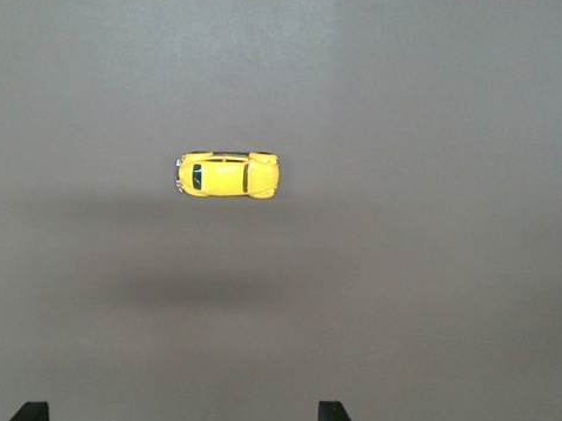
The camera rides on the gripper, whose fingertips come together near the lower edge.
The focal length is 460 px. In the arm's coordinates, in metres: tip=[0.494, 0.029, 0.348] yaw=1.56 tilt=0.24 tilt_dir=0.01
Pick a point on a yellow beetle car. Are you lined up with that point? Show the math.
Yellow beetle car: pixel (206, 173)
Going straight down, the gripper lands at: (201, 194)
Offset right in the image ≈ 0.005 m
Offset up in the image ≈ 0.023 m
Image right, in the arm's axes = (cos(yaw), sin(yaw)) = (cos(1.56), sin(1.56)) = (0.011, 1.000)
Image up, in the arm's axes = (-sin(yaw), cos(yaw)) = (-1.000, 0.011)
Move = offset right · image right + offset up · image up = 0.005 · (0.011, 1.000) + 0.023 · (-1.000, 0.011) = (-0.023, 0.005) m
Goal = tip + move = (0.494, 0.029) + (-0.023, 0.005) = (0.471, 0.034) m
Length of the move = √((-0.023)² + 0.005²) = 0.024 m
Lined up (within 0.02 m)? 0.024 ≥ 0.02, so no
